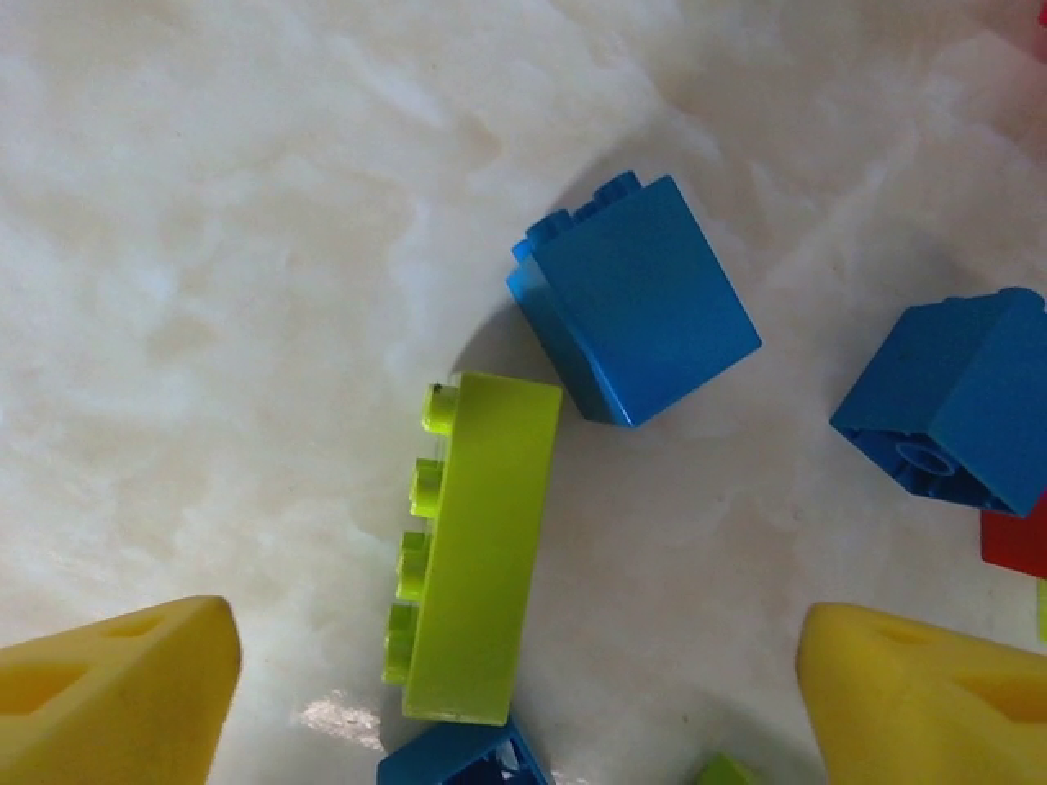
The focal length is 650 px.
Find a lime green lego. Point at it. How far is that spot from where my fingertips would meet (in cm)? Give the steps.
Where the fingertips would meet: pixel (518, 632), depth ≈ 9.4 cm
Lime green lego: pixel (475, 548), depth ≈ 11.6 cm
Forward = object depth - fingertip depth = 11.6 - 9.4 = 2.2 cm
Right of the fingertips ≈ -0.8 cm
Down from the fingertips ≈ -0.7 cm
Distance = sqrt(forward^2 + right^2 + down^2) = sqrt(2.2^2 + (-0.8)^2 + (-0.7)^2) = 2.4 cm
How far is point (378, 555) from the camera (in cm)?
14.5
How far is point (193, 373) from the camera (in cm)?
13.7
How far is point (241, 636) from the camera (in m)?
0.140
